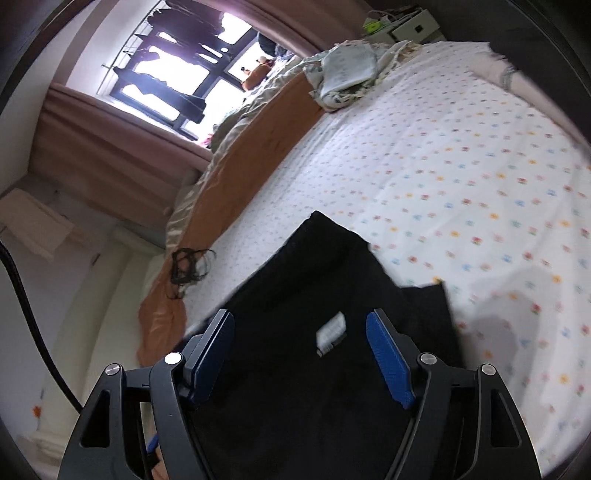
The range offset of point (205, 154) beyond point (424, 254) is 1121 mm.
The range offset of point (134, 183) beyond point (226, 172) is 551 mm.
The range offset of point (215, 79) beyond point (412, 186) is 1426 mm.
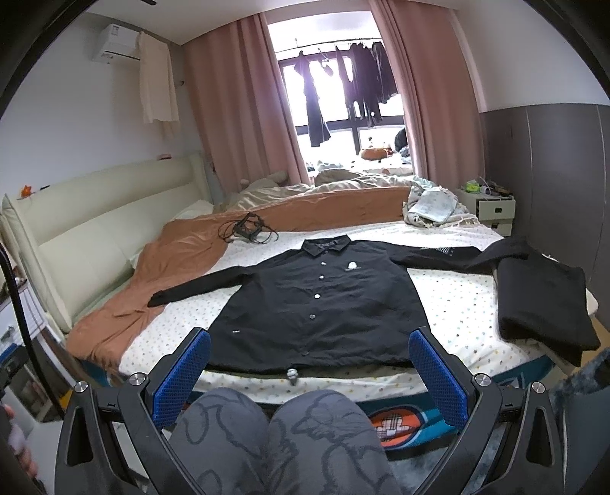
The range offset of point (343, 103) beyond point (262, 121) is 627 mm.
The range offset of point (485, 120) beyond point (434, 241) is 531 mm.
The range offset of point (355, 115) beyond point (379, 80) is 623 mm.
